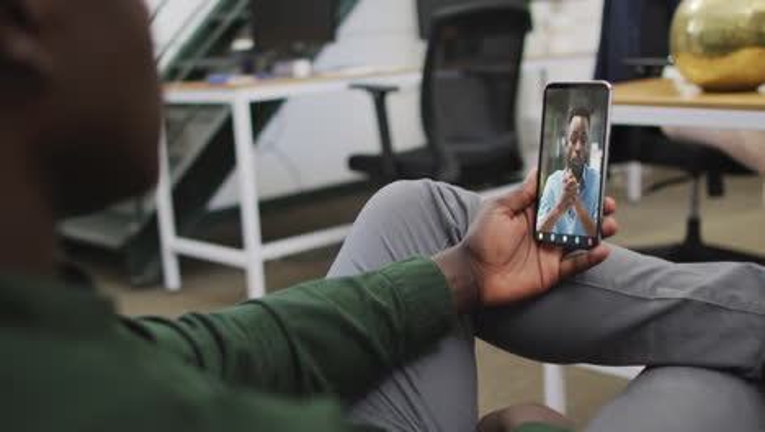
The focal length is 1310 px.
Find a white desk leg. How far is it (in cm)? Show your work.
Location: (249, 197)
Opposite edges: (241, 99), (257, 297)
Span in pixels = sqrt((257 - 241)**2 + (297 - 99)**2) = 199 px
Real span ~ 70.0 cm
Depth = focal length * real span / span in pixels = 1310 * 70.0 / 199 = 460.8 cm
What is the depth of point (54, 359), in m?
1.68
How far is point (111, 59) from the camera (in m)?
1.78
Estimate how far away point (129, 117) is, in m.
1.80
